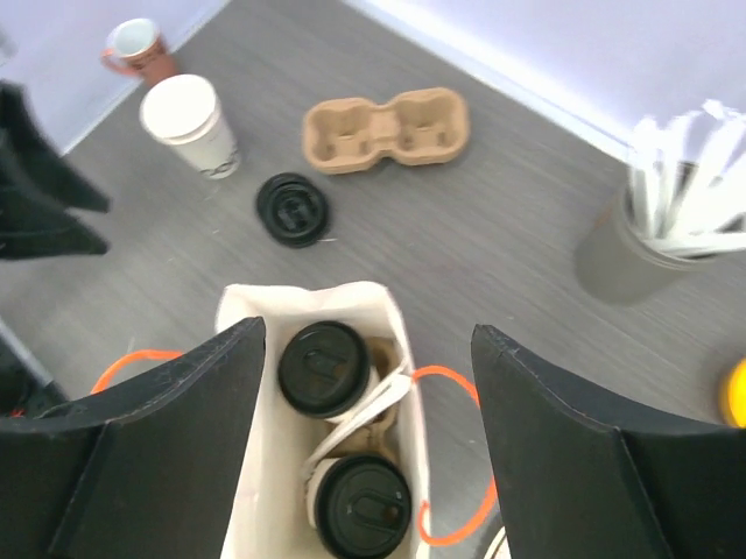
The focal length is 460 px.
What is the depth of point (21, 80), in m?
0.664
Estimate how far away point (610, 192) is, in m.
0.593
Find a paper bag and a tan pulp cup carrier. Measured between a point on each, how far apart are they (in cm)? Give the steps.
Paper bag: pixel (271, 529), depth ≈ 35.2 cm
Tan pulp cup carrier: pixel (421, 128), depth ≈ 63.2 cm
Gap in the image plane ≈ 42.8 cm
Depth gap = 63.2 − 35.2 = 28.0 cm
Total distance = √(gap in the image plane² + depth gap²) = √(42.8² + 28.0²) = 51.1 cm
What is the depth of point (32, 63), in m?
0.661
